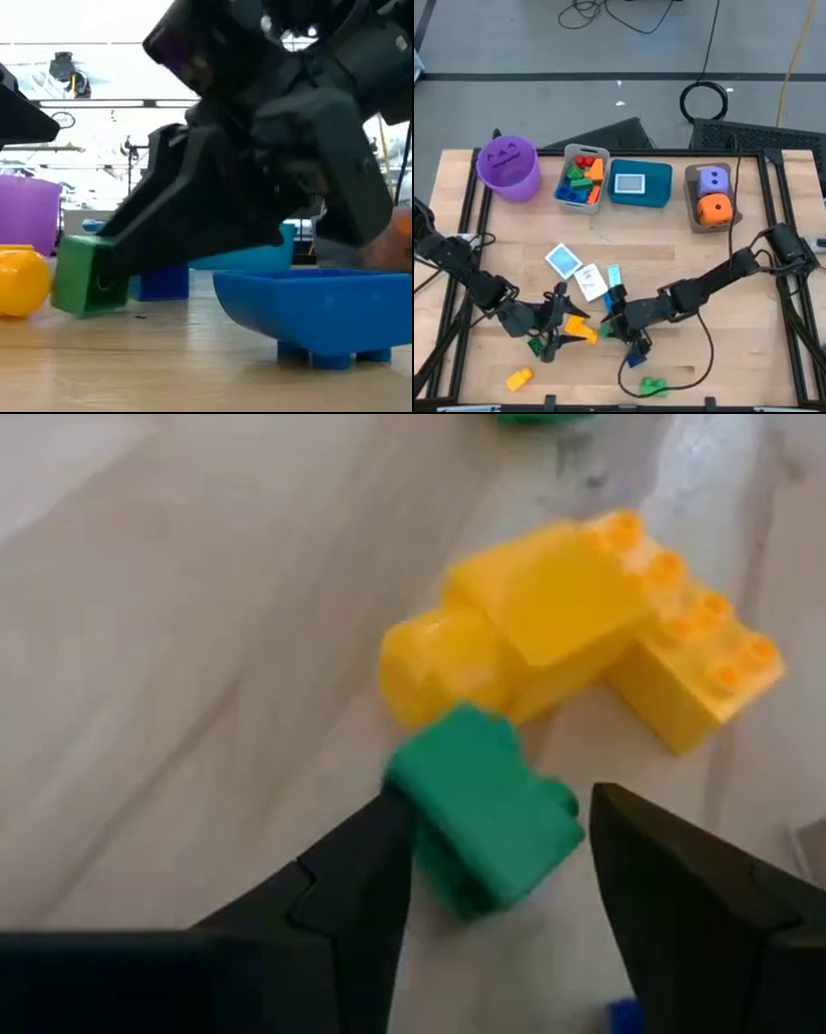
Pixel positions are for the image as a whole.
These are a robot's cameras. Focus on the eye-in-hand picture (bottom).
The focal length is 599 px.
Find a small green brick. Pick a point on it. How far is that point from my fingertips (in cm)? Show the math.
Where the fingertips would meet: at (501, 806), depth ≈ 10.9 cm
Small green brick: at (483, 813), depth ≈ 9.7 cm
Forward = object depth - fingertip depth = 9.7 - 10.9 = -1.2 cm
Right of the fingertips ≈ -0.4 cm
Down from the fingertips ≈ -0.1 cm
Distance = sqrt(forward^2 + right^2 + down^2) = sqrt((-1.2)^2 + (-0.4)^2 + (-0.1)^2) = 1.3 cm
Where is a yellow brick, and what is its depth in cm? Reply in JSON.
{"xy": [576, 629], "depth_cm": 12.7}
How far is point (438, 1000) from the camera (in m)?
0.11
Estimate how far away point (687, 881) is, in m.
0.07
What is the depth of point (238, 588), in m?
0.15
